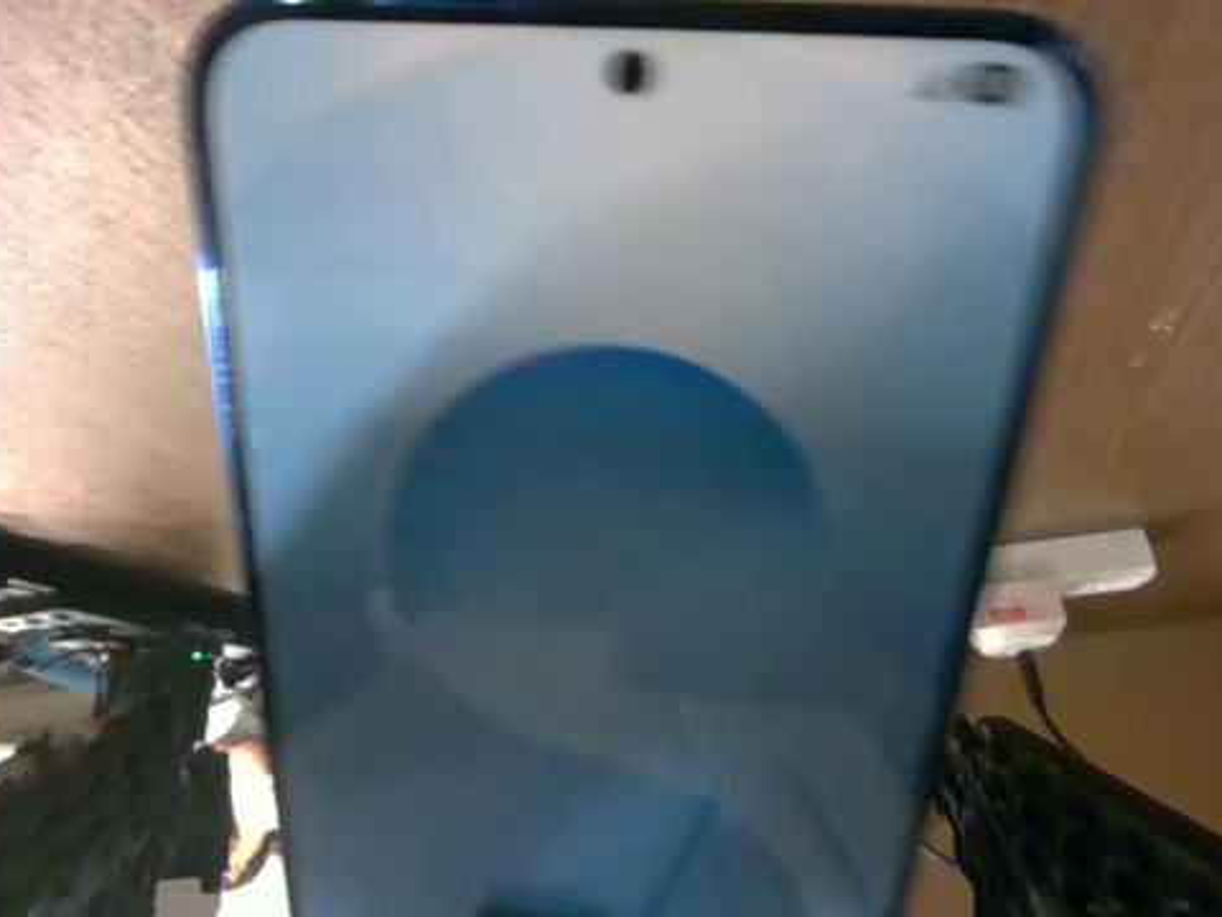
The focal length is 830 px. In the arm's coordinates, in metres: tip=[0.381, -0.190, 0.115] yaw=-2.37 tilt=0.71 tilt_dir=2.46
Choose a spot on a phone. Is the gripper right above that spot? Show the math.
Phone: at (632, 253)
Where the gripper would land: (571, 752)
Error right in the picture ≈ 0.007 m
Error up in the picture ≈ 0.046 m
Picture right, in the arm's axes = (cos(yaw), sin(yaw)) = (cos(-2.37), sin(-2.37)) = (-0.717, -0.697)
Picture up, in the arm's axes = (-sin(yaw), cos(yaw)) = (0.697, -0.717)
Move = error right * picture right + error up * picture up = 0.007 * (-0.717, -0.697) + 0.046 * (0.697, -0.717) = (0.027, -0.038) m
Goal = tip + move = (0.381, -0.190) + (0.027, -0.038) = (0.408, -0.228) m
Length of the move = sqrt(0.027^2 + (-0.038)^2) = 0.047 m
Lined up (within 0.02 m)? 0.047 >= 0.02, so no
